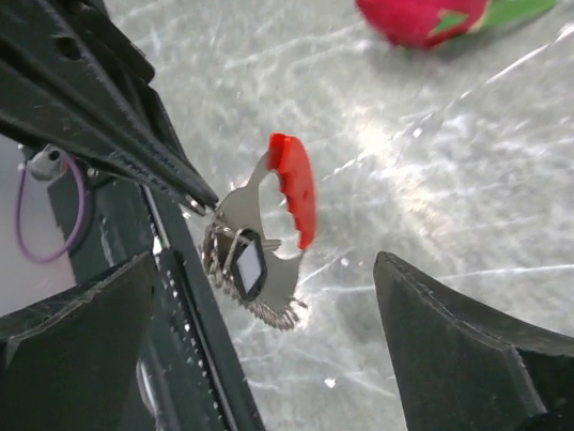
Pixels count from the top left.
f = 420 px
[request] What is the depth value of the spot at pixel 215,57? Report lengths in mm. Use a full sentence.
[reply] Relative to the camera, the spot at pixel 215,57 sits at a depth of 516 millimetres.
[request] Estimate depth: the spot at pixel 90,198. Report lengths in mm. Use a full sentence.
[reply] The spot at pixel 90,198 has a depth from the camera of 512 millimetres.
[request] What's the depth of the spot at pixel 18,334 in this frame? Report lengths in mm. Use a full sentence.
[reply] The estimated depth of the spot at pixel 18,334 from the camera is 77 millimetres.
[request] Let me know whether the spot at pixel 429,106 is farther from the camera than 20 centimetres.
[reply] Yes
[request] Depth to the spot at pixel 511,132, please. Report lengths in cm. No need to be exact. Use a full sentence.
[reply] The spot at pixel 511,132 is at a depth of 38 centimetres.
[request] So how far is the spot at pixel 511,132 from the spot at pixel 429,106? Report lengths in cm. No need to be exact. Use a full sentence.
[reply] The distance separating the spot at pixel 511,132 and the spot at pixel 429,106 is roughly 8 centimetres.
